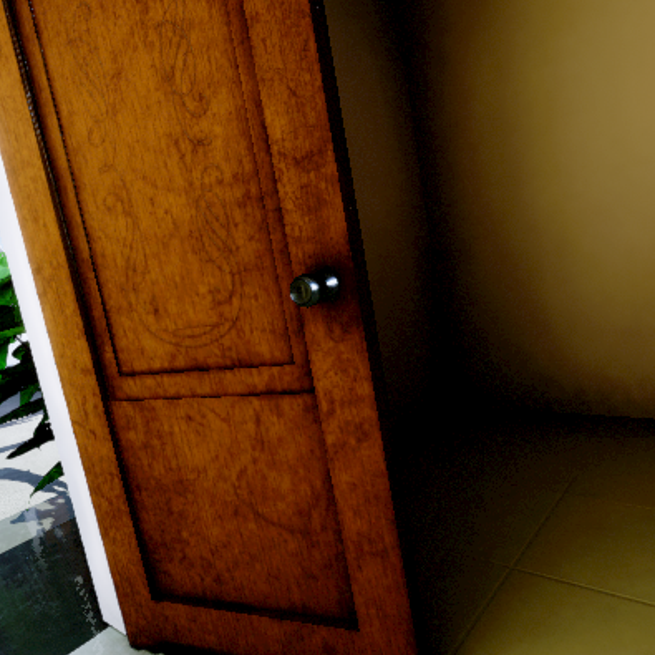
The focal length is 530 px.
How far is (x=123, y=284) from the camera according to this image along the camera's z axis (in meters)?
1.40

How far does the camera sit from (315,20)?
3.33 ft

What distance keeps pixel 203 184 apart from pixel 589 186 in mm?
1988

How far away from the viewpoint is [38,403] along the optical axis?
7.24ft

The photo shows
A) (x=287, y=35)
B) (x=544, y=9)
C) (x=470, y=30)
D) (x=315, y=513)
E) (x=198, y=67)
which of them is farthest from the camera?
(x=470, y=30)

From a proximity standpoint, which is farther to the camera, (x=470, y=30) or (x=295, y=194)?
(x=470, y=30)

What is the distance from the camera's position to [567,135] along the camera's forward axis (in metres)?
2.45

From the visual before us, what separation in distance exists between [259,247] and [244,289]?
11 cm

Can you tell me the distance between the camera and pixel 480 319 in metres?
2.98

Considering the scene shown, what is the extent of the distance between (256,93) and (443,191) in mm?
2039

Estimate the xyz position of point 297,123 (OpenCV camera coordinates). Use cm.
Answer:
(-5, -40, 106)

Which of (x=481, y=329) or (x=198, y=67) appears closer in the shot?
(x=198, y=67)

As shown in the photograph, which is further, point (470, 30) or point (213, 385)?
point (470, 30)

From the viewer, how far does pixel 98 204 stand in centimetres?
138

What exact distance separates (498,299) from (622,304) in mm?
646

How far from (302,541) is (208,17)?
1.19 m

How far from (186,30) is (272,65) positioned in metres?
0.25

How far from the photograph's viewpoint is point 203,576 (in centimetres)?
148

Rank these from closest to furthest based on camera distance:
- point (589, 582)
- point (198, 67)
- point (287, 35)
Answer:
point (287, 35) < point (198, 67) < point (589, 582)

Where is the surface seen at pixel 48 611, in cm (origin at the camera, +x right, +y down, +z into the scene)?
(-95, 98, 195)

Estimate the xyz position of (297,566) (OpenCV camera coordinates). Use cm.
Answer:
(-7, 59, 132)

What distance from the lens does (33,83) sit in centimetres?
138

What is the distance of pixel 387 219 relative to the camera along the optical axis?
9.16 ft
